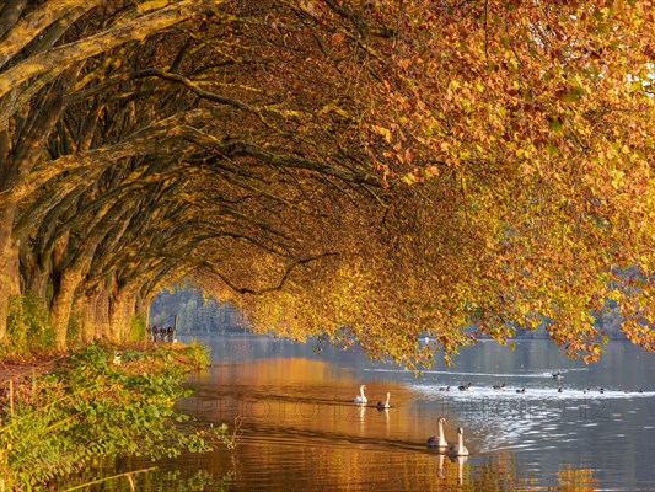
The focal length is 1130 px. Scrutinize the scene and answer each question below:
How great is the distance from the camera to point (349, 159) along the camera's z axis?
82.0ft

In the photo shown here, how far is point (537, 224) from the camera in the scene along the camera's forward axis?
66.2ft

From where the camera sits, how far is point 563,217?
19617 millimetres

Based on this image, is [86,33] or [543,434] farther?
[543,434]

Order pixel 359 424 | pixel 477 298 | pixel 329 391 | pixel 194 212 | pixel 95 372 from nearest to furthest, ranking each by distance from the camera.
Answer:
pixel 95 372 → pixel 477 298 → pixel 359 424 → pixel 194 212 → pixel 329 391

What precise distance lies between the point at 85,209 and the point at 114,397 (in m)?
14.9

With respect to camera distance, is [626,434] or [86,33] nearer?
[86,33]

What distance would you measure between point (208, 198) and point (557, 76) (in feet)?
103

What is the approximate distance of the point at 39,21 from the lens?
53.8 feet

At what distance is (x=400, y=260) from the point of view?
24985mm

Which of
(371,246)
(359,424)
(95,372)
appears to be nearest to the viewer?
(95,372)

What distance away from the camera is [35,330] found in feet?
112

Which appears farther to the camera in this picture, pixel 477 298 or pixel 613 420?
pixel 613 420

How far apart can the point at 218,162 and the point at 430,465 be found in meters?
10.4

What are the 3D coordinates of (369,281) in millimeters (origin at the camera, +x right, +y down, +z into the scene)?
(1180, 989, 31903)

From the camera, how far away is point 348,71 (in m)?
19.4

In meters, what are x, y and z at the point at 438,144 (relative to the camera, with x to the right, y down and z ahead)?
(1.63, -1.50, 16.69)

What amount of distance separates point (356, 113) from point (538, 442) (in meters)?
19.3

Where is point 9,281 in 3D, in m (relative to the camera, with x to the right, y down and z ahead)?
(-8.57, 0.94, 30.31)

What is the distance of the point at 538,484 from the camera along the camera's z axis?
1030 inches

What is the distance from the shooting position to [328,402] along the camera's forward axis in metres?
50.1

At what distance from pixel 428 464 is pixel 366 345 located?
23.8ft

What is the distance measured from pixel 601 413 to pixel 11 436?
39289mm
